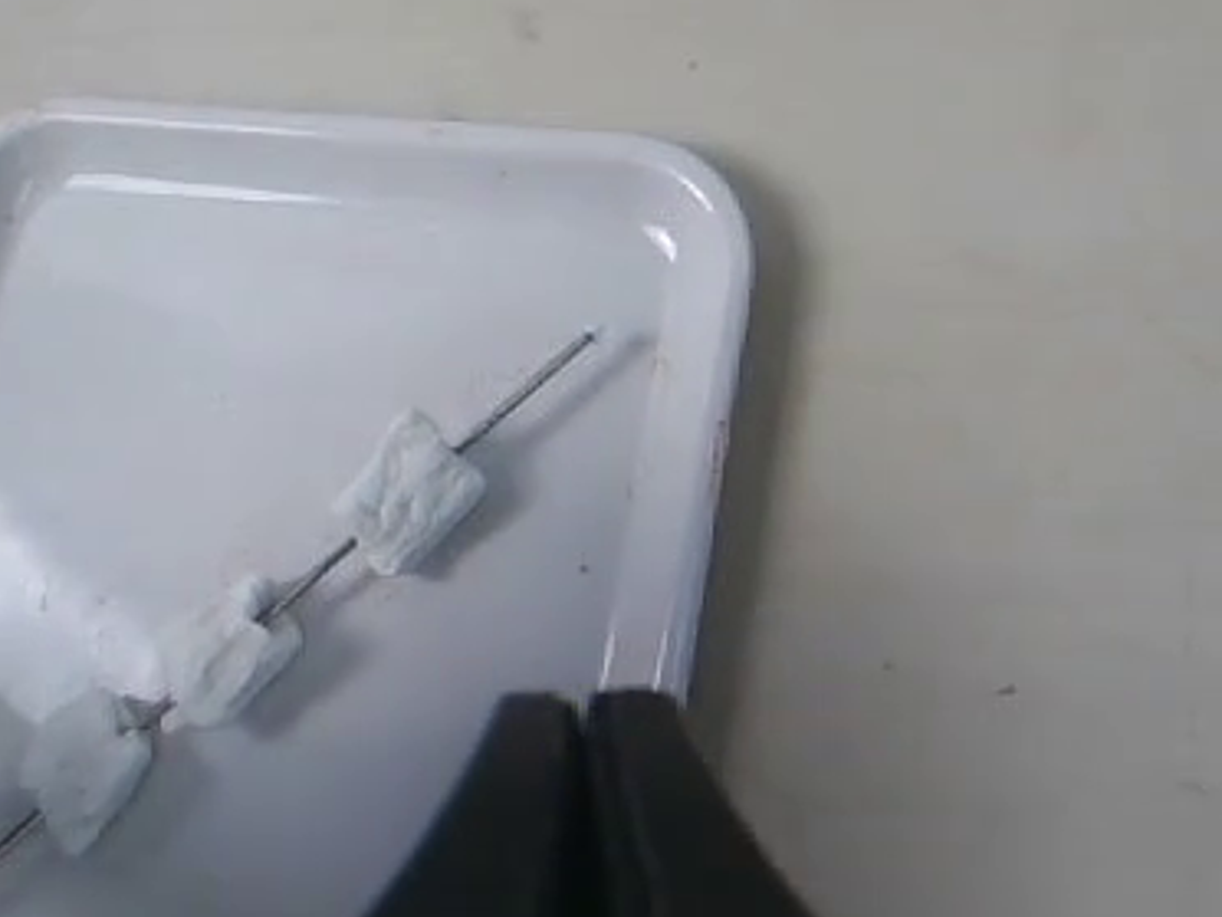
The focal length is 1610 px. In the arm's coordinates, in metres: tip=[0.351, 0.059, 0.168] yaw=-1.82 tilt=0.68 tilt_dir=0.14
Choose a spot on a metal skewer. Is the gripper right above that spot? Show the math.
Metal skewer: pixel (310, 580)
Going straight down, the gripper lands at: (862, 819)
Error right in the picture ≈ -0.112 m
Error up in the picture ≈ 0.045 m
Picture right, in the arm's axes = (cos(yaw), sin(yaw)) = (cos(-1.82), sin(-1.82)) = (-0.247, -0.969)
Picture up, in the arm's axes = (-sin(yaw), cos(yaw)) = (0.969, -0.247)
Move = error right × picture right + error up × picture up = -0.112 × (-0.247, -0.969) + 0.045 × (0.969, -0.247) = (0.071, 0.097) m
New position = tip + move = (0.351, 0.059) + (0.071, 0.097) = (0.422, 0.156) m
Length of the move = √(0.071² + 0.097²) = 0.120 m
Lined up (within 0.02 m)? 0.120 ≥ 0.02, so no
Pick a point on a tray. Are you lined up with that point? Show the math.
Tray: pixel (179, 313)
Going straight down, the gripper lands at: (862, 819)
Error right in the picture ≈ -0.151 m
Error up in the picture ≈ 0.107 m
Picture right, in the arm's axes = (cos(yaw), sin(yaw)) = (cos(-1.82), sin(-1.82)) = (-0.247, -0.969)
Picture up, in the arm's axes = (-sin(yaw), cos(yaw)) = (0.969, -0.247)
Move = error right × picture right + error up × picture up = -0.151 × (-0.247, -0.969) + 0.107 × (0.969, -0.247) = (0.141, 0.120) m
New position = tip + move = (0.351, 0.059) + (0.141, 0.120) = (0.492, 0.179) m
Length of the move = √(0.141² + 0.120²) = 0.185 m
Lined up (within 0.02 m)? 0.185 ≥ 0.02, so no
